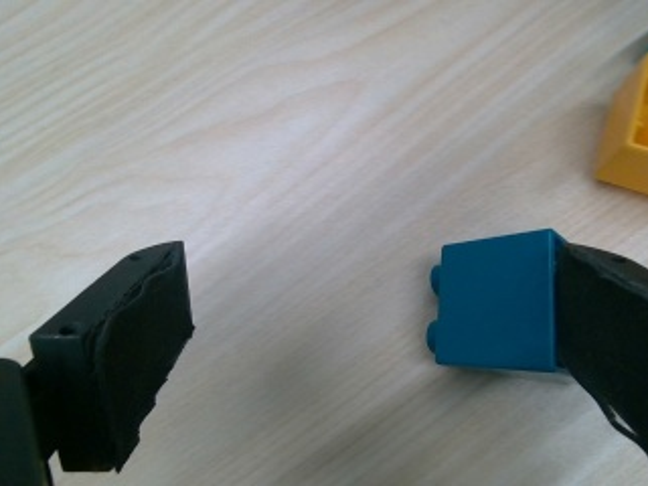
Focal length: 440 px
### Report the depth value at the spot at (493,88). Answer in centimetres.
That's 14.6 cm.

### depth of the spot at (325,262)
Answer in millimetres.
About 134 mm from the camera.

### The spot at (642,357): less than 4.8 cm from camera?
no

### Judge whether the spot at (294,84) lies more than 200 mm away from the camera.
no

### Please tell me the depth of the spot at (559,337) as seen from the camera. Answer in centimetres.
That's 8.8 cm.

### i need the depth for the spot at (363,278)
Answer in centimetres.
Around 13.1 cm.

